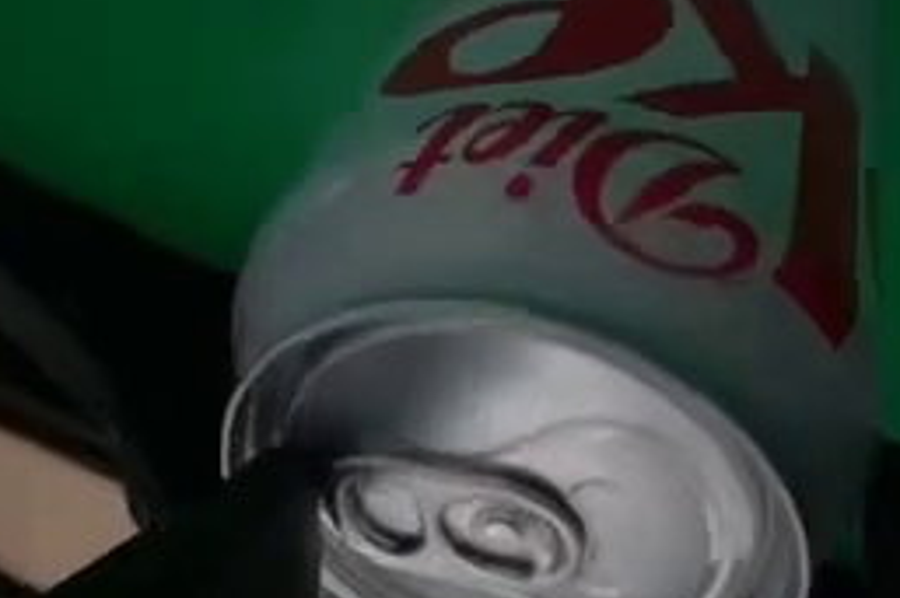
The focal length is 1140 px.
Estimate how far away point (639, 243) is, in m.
0.098
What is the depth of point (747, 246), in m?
0.101
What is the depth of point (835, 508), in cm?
10.1
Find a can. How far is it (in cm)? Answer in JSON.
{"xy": [555, 309], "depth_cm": 9.4}
